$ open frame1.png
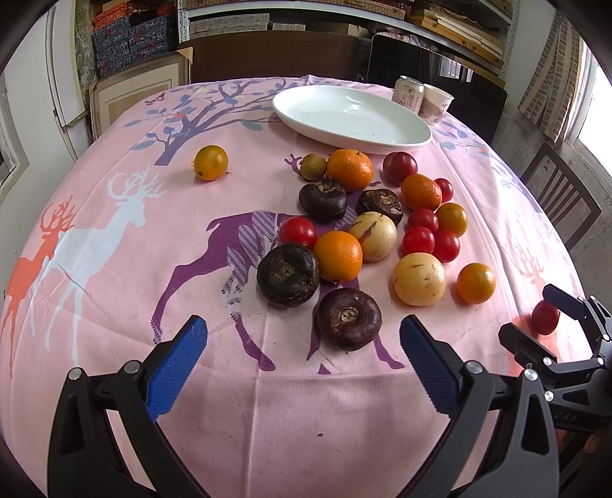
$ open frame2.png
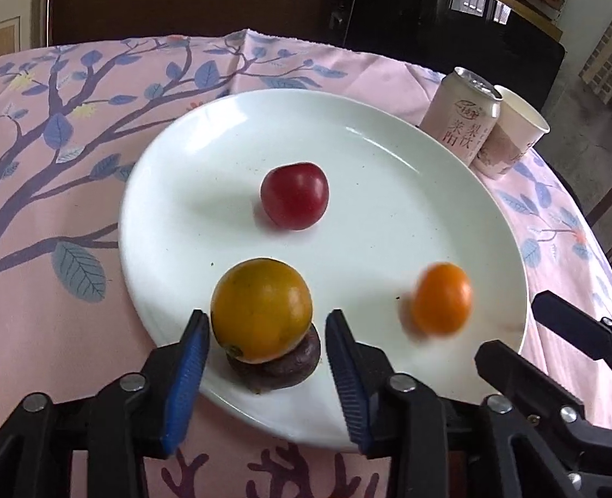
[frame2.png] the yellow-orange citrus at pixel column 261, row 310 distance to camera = 104 mm
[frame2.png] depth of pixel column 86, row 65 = 261 mm
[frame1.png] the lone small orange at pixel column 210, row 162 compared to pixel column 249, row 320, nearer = pixel column 249, row 320
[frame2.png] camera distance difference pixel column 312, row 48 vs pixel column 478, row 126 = 133 mm
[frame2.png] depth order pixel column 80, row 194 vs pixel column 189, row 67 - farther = pixel column 189, row 67
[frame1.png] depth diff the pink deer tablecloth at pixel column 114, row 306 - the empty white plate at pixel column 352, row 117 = -212 mm
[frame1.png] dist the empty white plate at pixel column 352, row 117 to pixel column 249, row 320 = 363 mm
